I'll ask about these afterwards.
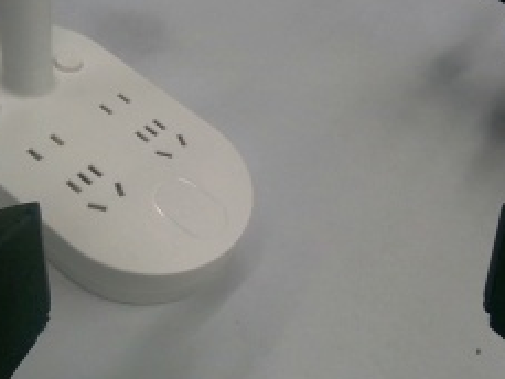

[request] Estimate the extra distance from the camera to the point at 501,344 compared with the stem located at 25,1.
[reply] Approximately 0.074m
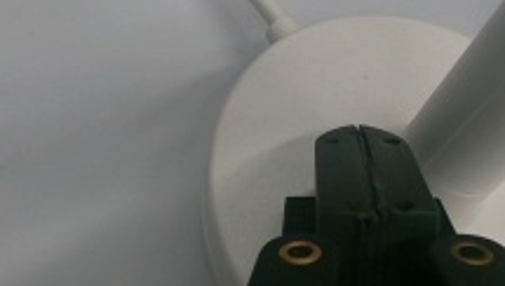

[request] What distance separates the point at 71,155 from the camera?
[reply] Approximately 0.139m
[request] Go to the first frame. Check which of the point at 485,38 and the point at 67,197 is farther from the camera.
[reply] The point at 485,38
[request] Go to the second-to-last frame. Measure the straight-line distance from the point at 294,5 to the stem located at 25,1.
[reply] Approximately 0.266m
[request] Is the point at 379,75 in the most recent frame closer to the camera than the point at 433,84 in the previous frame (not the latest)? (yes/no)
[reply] Yes
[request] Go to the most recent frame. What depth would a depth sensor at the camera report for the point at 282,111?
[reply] Approximately 0.119m
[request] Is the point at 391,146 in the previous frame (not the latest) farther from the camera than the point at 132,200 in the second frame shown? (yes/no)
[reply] Yes
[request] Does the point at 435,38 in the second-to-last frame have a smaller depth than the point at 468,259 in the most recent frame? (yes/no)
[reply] No
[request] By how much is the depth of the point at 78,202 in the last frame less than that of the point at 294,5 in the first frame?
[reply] 0.272m
